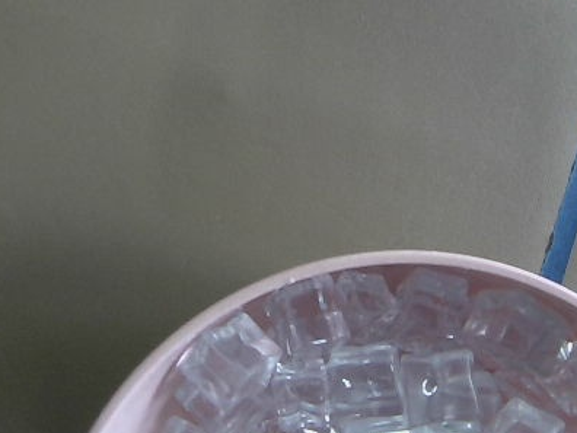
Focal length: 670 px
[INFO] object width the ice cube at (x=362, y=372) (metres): 0.023
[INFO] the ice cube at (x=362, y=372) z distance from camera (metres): 0.231
